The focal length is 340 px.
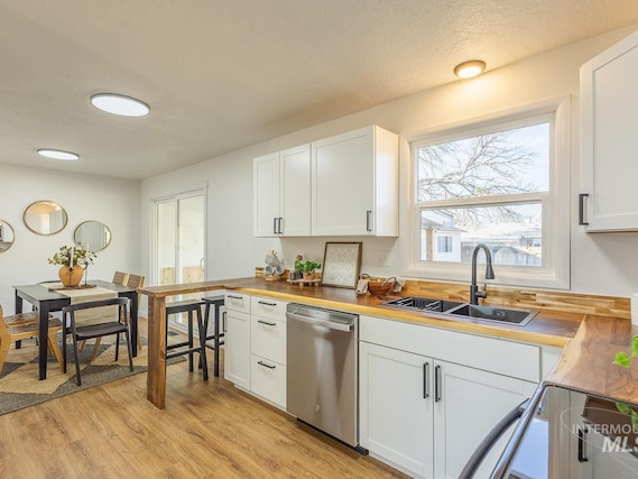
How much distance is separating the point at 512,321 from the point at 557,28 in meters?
1.58

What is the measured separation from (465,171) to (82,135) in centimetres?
361

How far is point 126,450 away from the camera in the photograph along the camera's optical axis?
215 centimetres

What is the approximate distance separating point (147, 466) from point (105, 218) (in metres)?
4.62

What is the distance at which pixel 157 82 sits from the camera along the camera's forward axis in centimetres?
234

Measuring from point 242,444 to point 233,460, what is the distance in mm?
159

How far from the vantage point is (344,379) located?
6.84 ft

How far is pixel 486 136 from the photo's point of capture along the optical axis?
2260 mm

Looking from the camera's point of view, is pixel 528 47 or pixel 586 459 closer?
pixel 586 459

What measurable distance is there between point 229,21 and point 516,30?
1480mm

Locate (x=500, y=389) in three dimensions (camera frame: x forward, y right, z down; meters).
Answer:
(1.53, 0.82, 0.68)

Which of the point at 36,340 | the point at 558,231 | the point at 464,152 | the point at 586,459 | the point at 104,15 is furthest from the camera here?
the point at 36,340

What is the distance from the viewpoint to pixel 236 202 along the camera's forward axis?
4070 mm

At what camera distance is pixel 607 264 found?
70.5 inches

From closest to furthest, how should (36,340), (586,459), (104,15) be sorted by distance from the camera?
(586,459), (104,15), (36,340)

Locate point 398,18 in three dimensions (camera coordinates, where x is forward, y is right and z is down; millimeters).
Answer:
(1674, 393, -1088)

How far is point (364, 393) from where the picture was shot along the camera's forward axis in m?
2.03

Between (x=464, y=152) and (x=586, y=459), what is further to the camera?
(x=464, y=152)

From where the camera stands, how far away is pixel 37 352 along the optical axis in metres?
4.01

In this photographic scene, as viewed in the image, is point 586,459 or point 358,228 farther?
point 358,228

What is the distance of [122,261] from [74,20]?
4.81 metres

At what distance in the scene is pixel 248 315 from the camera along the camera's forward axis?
2.81 meters

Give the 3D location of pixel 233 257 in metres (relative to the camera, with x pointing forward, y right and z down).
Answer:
(4.13, -1.02, 0.22)
